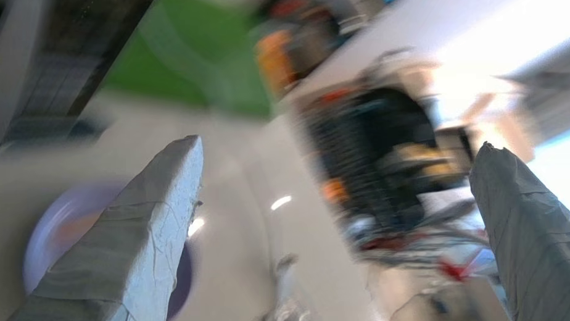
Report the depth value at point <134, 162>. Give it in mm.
About 592 mm.
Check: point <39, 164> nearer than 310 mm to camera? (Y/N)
N.
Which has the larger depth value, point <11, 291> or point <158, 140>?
Point <158, 140>.
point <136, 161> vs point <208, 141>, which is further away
Point <208, 141>.
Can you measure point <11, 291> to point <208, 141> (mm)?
About 356 mm.
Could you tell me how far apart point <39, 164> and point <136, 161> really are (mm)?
About 123 mm.
